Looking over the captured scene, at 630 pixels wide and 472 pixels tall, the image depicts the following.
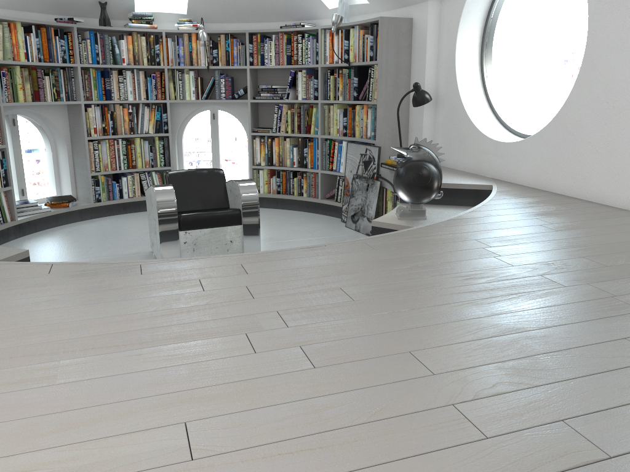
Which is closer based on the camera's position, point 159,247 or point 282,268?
point 282,268

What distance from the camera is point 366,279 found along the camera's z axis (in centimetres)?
207

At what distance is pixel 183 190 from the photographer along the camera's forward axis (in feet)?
15.4

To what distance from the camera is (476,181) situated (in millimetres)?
4256

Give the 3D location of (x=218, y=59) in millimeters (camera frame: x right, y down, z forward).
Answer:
(-1123, -1865, 6361)

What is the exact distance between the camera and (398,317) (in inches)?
67.7

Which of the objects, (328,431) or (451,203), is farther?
(451,203)

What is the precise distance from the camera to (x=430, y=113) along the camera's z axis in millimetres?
5138

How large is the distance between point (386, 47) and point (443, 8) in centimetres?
61

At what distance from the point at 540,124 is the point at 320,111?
59.5 ft

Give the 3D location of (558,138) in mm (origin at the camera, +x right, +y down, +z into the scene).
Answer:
(1663, -553, 3717)

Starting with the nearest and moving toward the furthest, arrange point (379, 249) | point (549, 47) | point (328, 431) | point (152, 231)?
point (328, 431) → point (379, 249) → point (152, 231) → point (549, 47)

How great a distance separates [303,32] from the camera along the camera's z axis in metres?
6.12

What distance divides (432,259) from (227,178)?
29.8 m

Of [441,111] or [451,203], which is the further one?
[441,111]

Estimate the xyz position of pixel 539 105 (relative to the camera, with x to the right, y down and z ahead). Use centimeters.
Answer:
(883, -450, 2148)

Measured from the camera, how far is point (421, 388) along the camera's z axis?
1311 millimetres

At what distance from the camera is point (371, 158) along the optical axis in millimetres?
5379

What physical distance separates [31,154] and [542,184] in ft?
80.4

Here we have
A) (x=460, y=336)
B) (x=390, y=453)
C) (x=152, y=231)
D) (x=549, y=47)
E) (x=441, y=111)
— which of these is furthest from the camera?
(x=549, y=47)

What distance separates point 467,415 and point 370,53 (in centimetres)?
459

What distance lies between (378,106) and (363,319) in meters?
3.83

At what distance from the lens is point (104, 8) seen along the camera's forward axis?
5799 mm
